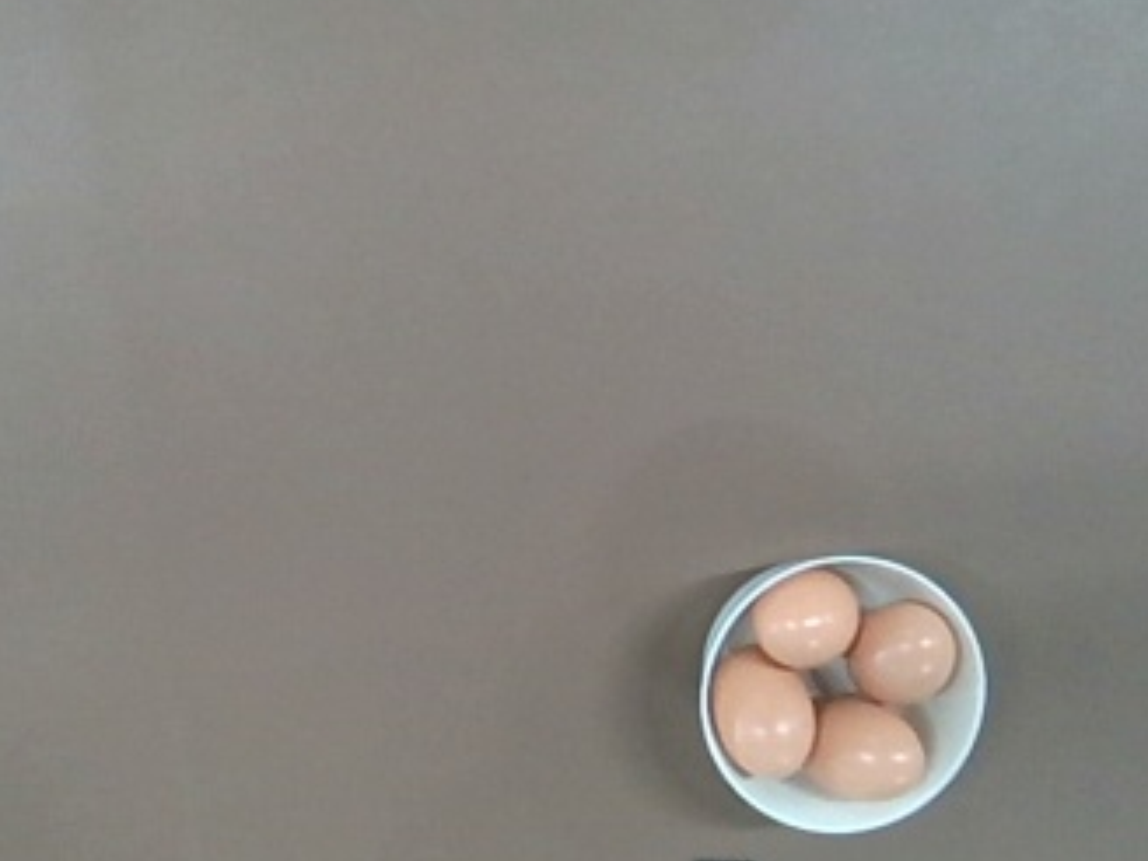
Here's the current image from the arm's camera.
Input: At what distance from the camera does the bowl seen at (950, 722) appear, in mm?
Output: 571
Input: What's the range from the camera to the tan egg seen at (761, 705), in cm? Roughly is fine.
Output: 56
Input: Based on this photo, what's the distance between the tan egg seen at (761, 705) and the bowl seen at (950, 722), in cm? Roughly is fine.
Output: 9
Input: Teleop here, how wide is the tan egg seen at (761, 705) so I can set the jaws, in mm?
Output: 41
